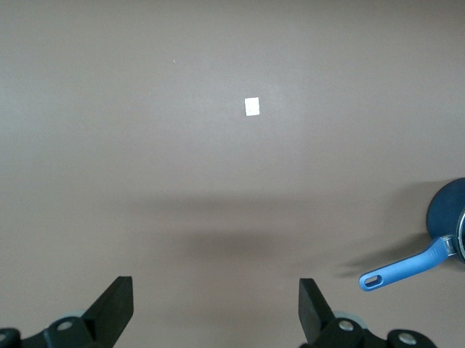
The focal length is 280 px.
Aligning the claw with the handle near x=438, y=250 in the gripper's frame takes 0.34 m right and 0.08 m down.
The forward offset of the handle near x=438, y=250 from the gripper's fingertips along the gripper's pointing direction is 0.28 m.
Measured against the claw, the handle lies right.
